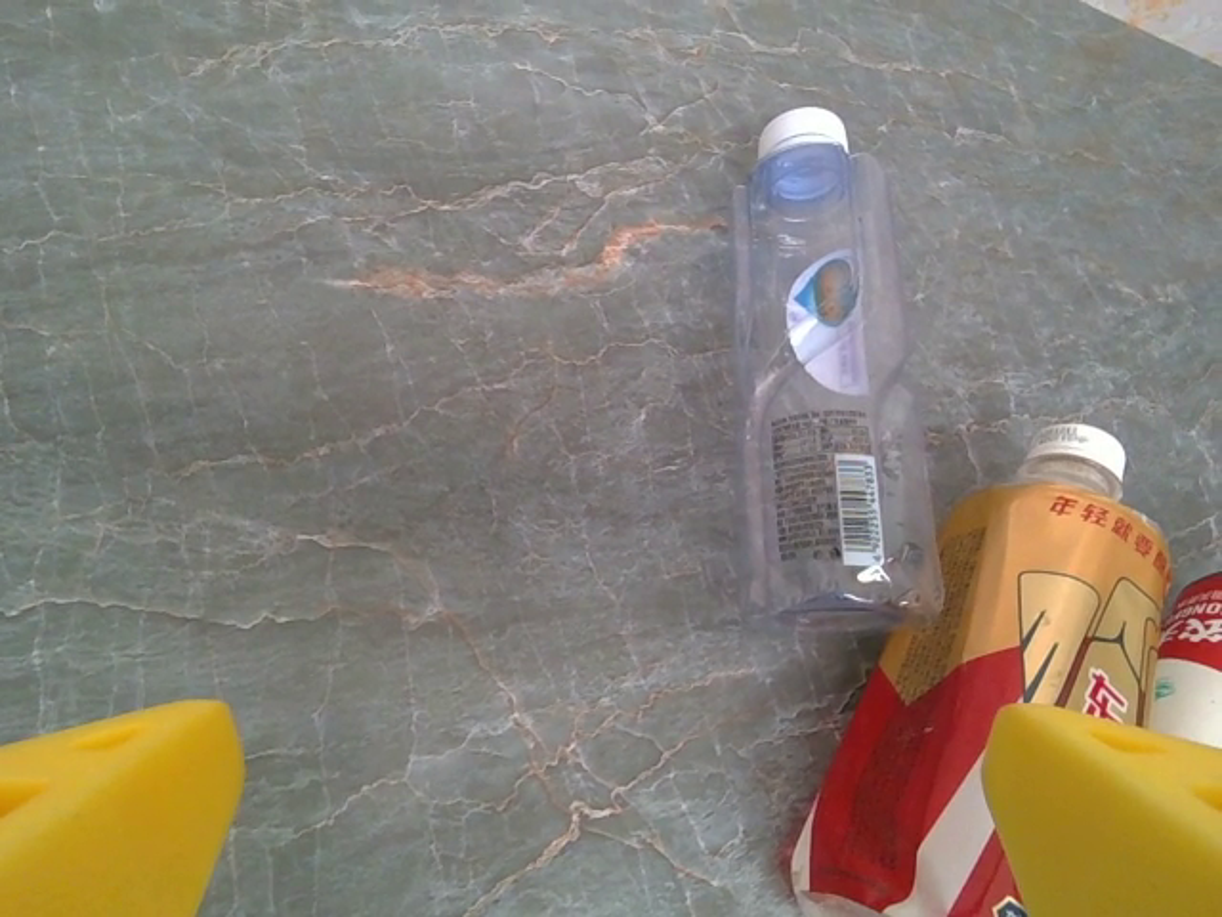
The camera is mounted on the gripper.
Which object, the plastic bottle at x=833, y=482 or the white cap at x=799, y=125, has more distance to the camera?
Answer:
The white cap.
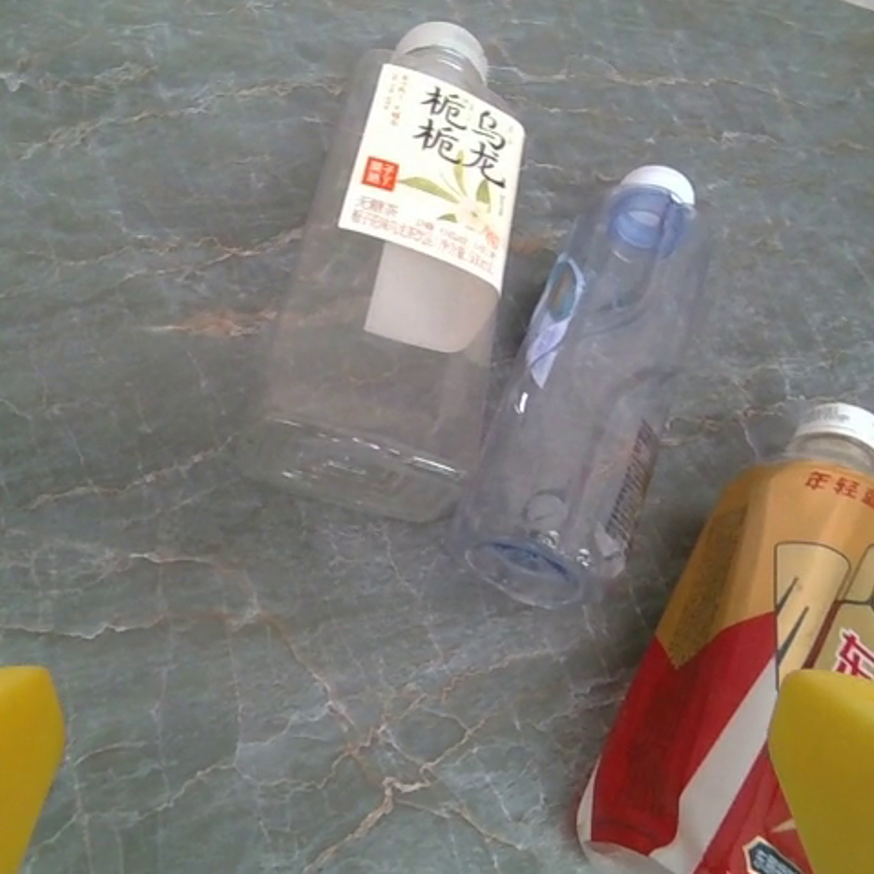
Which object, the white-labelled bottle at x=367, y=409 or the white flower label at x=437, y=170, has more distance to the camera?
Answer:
The white flower label.
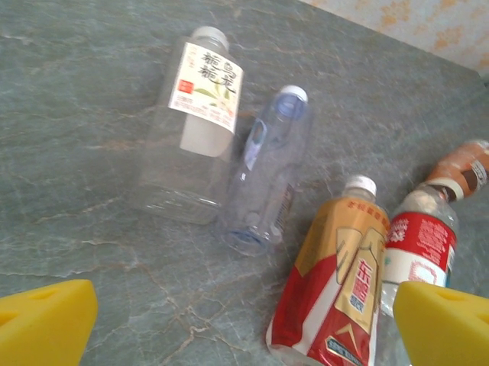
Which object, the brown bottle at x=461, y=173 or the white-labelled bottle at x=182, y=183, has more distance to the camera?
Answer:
The brown bottle.
